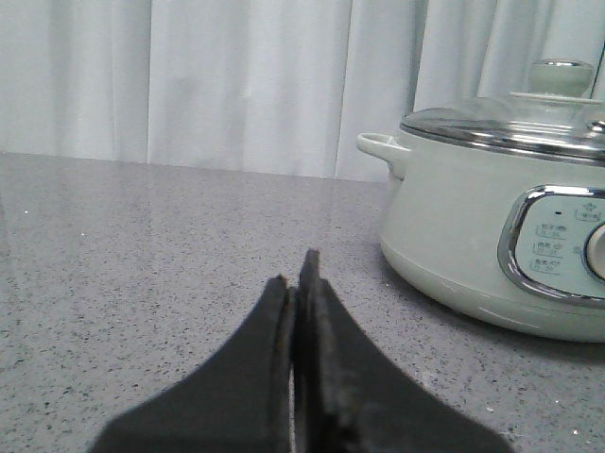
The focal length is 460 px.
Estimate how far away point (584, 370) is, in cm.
30.0
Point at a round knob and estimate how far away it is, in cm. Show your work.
Pixel: (565, 77)
Edges: (558, 95), (562, 59)
Apparent span = sqrt((562 - 558)^2 + (95 - 59)^2) = 36 px
Real span ≈ 2.7 cm
Distance = focal length * real span / apparent span = 460 * 2.7 / 36 = 34.5 cm
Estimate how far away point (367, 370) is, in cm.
7.5
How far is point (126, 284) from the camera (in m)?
0.360
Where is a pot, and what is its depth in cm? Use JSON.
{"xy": [492, 224], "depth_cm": 30.6}
